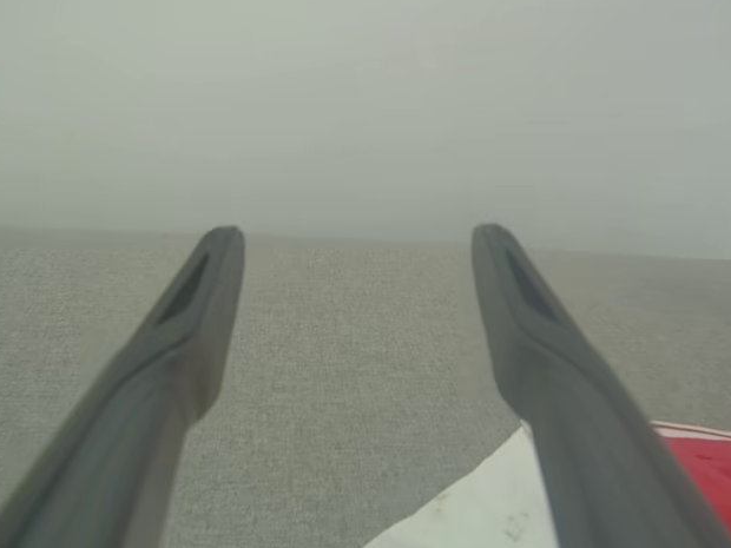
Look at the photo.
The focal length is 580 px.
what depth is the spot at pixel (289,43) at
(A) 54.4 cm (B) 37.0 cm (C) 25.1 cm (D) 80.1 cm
(A)

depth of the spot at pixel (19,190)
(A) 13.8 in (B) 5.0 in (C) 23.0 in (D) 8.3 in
(C)

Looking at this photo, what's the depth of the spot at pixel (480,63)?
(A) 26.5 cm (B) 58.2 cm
(B)

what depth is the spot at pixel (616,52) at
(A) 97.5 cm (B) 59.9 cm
(B)

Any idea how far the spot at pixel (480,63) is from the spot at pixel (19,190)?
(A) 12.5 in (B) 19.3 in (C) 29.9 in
(B)

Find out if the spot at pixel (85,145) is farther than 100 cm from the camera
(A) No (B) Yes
(A)

